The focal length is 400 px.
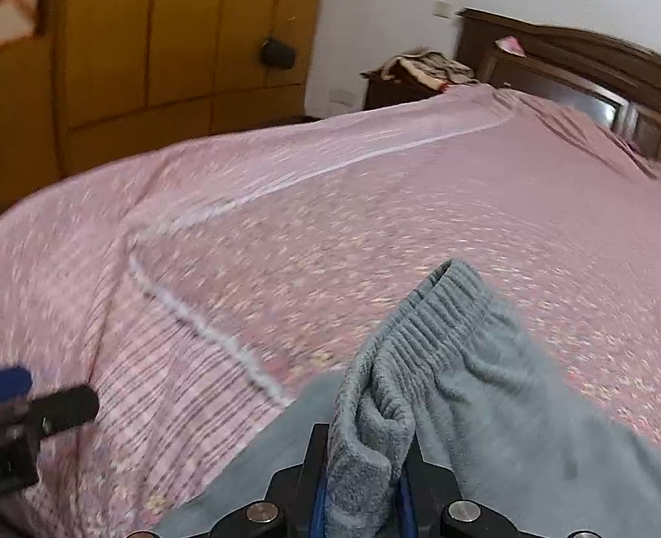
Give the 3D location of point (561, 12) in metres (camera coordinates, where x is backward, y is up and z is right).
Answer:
(-1.466, 1.345, 1.082)

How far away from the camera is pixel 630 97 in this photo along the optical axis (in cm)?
142.2

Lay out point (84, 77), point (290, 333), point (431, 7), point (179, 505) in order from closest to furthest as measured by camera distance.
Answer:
point (179, 505) → point (290, 333) → point (84, 77) → point (431, 7)

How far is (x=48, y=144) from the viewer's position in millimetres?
1194

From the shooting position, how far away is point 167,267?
265 millimetres

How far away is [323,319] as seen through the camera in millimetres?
246

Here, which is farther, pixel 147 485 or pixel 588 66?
pixel 588 66

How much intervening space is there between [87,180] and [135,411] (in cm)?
26.7

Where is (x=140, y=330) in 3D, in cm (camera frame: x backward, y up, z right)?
(-21.7, -3.2, -11.2)

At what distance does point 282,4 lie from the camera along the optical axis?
1.82 meters

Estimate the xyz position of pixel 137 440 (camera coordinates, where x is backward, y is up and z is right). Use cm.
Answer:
(-16.2, -7.6, -9.3)

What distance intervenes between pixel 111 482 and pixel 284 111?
2.35 metres

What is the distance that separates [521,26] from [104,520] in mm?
2243

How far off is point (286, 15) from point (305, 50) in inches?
11.28

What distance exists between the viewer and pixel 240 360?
0.21 metres

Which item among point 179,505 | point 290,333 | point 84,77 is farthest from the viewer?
point 84,77

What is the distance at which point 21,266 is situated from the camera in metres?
0.24

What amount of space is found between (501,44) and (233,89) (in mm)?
1343

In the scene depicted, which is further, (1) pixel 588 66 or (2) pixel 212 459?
(1) pixel 588 66

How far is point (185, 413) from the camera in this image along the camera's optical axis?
17.7 cm

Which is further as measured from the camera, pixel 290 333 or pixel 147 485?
pixel 290 333

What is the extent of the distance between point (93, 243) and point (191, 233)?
0.262ft

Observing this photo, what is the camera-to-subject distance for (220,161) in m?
0.44
